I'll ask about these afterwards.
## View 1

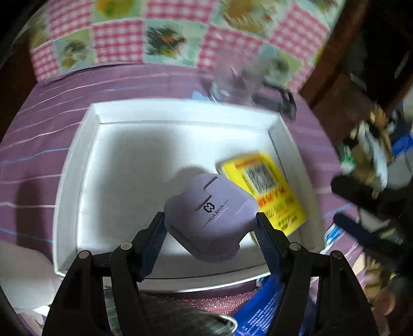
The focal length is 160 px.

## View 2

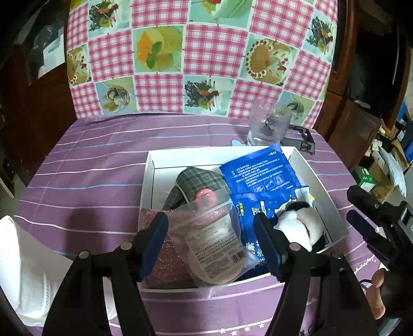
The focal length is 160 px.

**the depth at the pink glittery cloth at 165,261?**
Approx. 13cm

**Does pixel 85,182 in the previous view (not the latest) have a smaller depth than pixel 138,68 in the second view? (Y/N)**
Y

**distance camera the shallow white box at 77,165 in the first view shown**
Approx. 13cm

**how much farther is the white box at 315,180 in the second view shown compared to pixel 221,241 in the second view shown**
Approx. 8cm

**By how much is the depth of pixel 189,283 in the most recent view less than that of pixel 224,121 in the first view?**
9cm

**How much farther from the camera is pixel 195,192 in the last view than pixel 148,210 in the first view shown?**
3cm

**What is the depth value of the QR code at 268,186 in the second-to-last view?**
Approx. 17cm

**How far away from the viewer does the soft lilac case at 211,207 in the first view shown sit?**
Approx. 11cm

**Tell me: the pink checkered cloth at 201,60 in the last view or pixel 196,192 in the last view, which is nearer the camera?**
Pixel 196,192 in the last view

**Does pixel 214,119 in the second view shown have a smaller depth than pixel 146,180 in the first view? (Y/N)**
N

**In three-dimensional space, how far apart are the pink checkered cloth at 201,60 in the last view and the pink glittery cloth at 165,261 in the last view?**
Approx. 37cm

